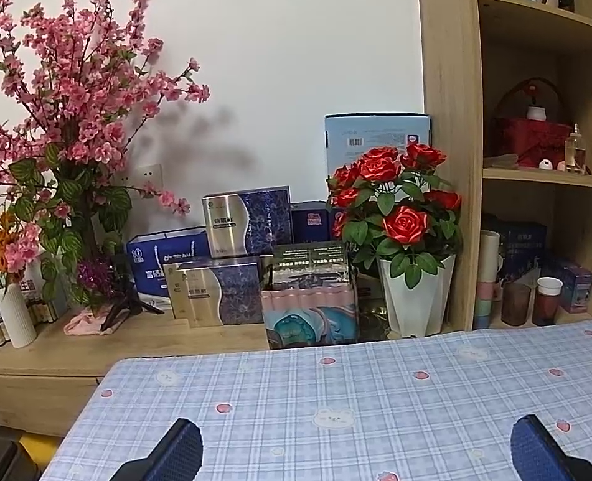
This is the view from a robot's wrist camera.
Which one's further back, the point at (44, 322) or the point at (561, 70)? The point at (44, 322).
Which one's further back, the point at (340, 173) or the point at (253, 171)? The point at (253, 171).
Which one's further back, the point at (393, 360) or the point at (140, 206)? The point at (140, 206).
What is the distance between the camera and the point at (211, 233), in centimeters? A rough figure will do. 96 cm.
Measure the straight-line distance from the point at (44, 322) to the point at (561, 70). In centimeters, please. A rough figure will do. 185 cm.
